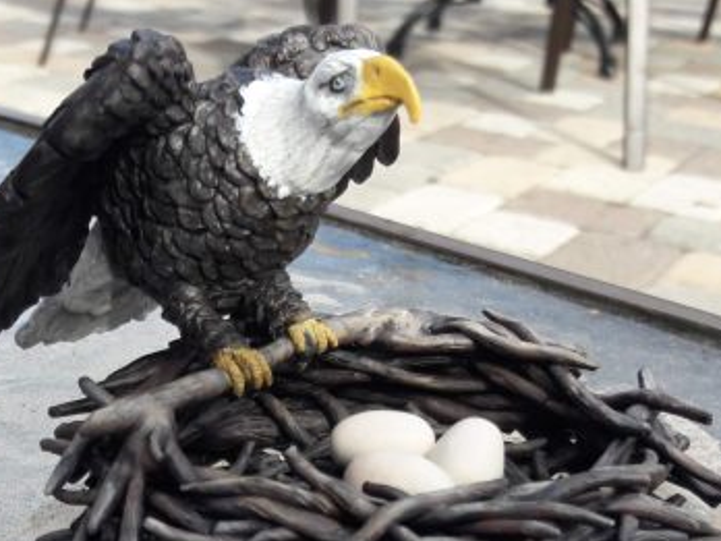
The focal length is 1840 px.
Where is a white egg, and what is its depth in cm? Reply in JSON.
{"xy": [380, 434], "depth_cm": 66.7}
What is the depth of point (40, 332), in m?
0.78
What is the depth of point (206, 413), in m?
0.70
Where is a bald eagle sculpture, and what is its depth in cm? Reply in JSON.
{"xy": [185, 195], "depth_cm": 68.6}
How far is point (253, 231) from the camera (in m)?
0.69
